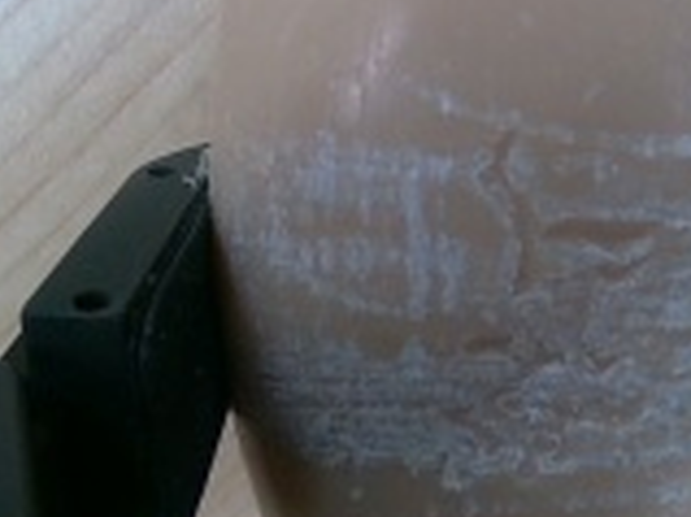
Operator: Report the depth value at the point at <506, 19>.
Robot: about 6.0 centimetres
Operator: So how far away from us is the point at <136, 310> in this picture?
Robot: about 6.8 centimetres
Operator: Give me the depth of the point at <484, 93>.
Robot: about 6.1 centimetres
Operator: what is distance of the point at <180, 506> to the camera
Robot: about 7.7 centimetres
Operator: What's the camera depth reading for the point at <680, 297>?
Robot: about 6.5 centimetres
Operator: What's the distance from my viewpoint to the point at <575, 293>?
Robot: about 6.4 centimetres
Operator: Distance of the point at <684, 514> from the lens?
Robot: about 7.3 centimetres
